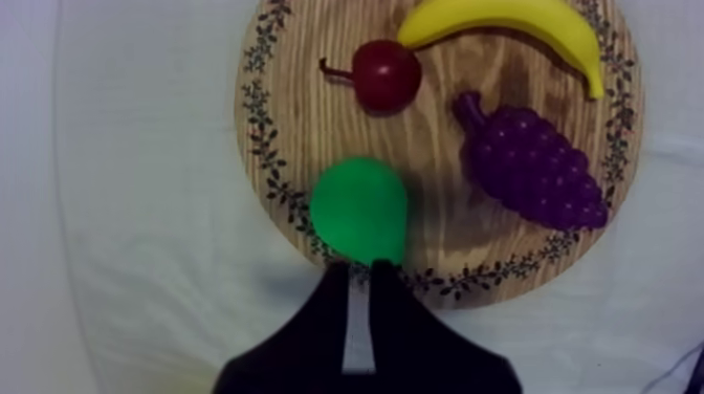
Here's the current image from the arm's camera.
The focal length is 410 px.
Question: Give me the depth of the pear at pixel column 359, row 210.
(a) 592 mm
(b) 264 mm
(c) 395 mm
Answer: b

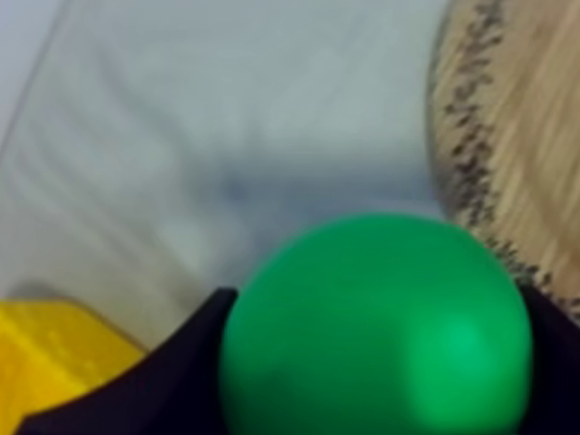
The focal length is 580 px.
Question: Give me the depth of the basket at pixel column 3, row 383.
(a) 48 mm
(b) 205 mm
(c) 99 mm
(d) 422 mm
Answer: d

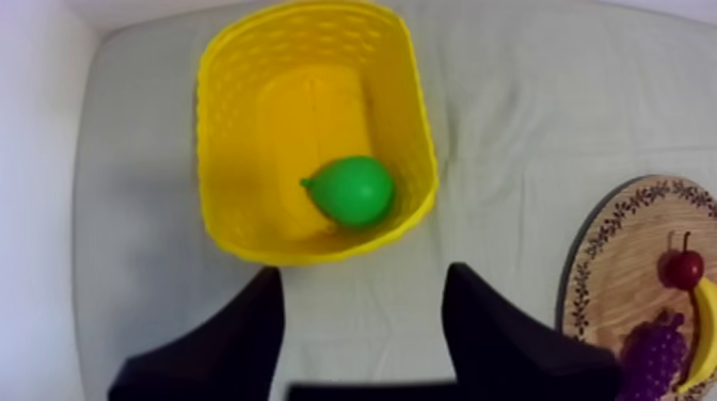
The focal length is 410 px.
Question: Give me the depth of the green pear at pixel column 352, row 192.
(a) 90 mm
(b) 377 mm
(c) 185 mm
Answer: b

